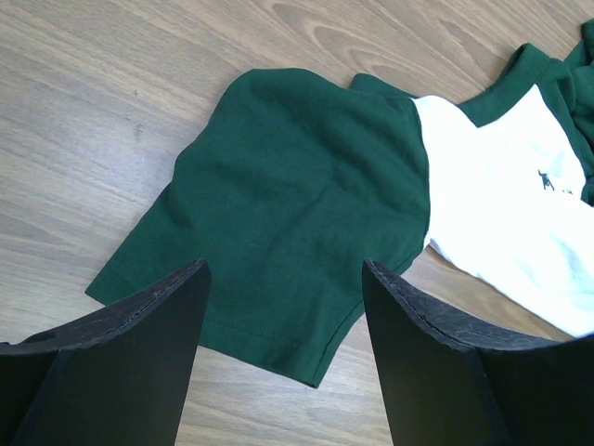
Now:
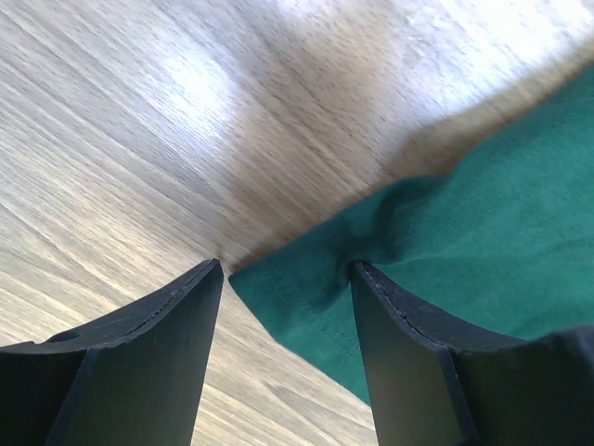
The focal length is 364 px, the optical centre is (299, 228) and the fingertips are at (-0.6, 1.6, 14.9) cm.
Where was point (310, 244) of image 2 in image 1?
[135, 245]
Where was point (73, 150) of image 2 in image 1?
out of view
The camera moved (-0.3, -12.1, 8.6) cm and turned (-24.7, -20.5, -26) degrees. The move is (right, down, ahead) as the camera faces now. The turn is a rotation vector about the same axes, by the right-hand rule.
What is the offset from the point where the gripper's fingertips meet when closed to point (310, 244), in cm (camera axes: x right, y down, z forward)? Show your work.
Match in image 1: (135, 245)
Lens distortion: small
Without the rotation = (135, 245) rotated by (24.7, 20.5, 26) degrees = (309, 42)
Shift in y = 42 - 244 = -202 px
Pixels from centre = 42 - 228 = -186 px
Depth = (focal length · move down - pixels from centre · move ahead) / shift = (364 · (-12.1) - (-186) · 8.6) / (-202) = (-4404.4 - (-1599.6)) / (-202) = -2804.8 / (-202) = 13.9 cm
Right of the camera = (x - centre x) · depth / focal length = (310 - 299) · 13.9 / 364 = 0.4 cm
Down from the camera = (y - centre y) · depth / focal length = (244 - 228) · 13.9 / 364 = 0.6 cm
Offset = (right, down, depth) - fingertips = (0.4, 0.6, 13.9) - (-0.6, 1.6, 14.9) = (1.0, -1.0, -1.0) cm
Would closing now pinch that exact spot? maybe
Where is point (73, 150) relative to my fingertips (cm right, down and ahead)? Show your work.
Match in image 1: out of view, so can't triangulate
Depth ≈ 13.6 cm
Right of the camera = (x - centre x) · depth / focal length = (73 - 299) · 13.6 / 364 = -8.4 cm
Down from the camera = (y - centre y) · depth / focal length = (150 - 228) · 13.6 / 364 = -2.9 cm
Offset = (right, down, depth) - fingertips = (-8.4, -2.9, 13.6) - (-0.6, 1.6, 14.9) = (-7.8, -4.5, -1.3) cm
Would closing now pinch that exact spot? no
